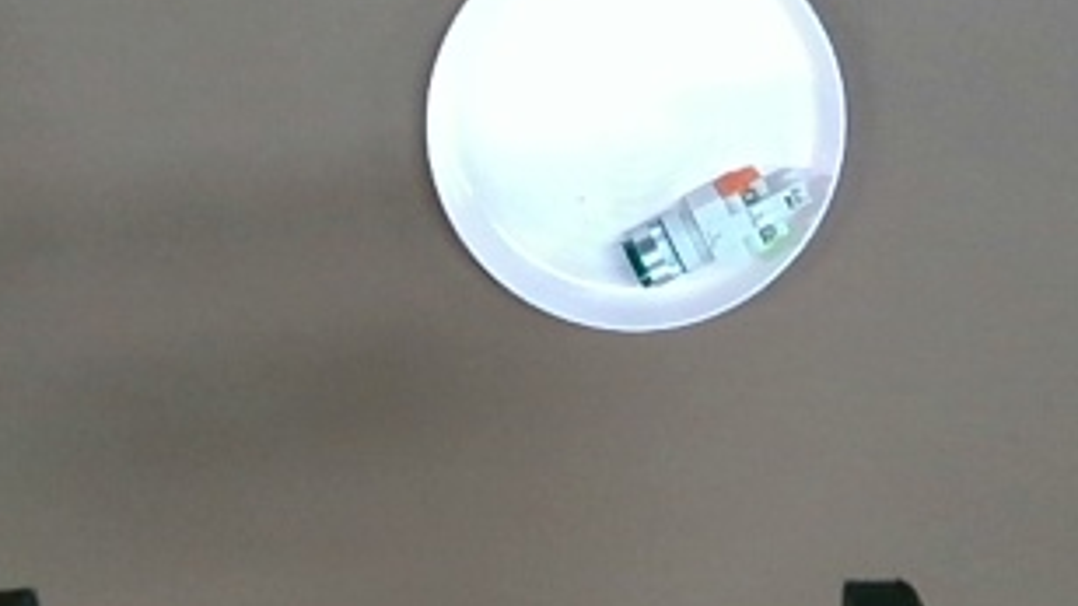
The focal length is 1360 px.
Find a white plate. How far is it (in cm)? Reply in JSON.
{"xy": [638, 57], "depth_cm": 60.8}
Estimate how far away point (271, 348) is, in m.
0.633
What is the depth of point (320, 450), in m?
0.638
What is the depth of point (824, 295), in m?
0.624
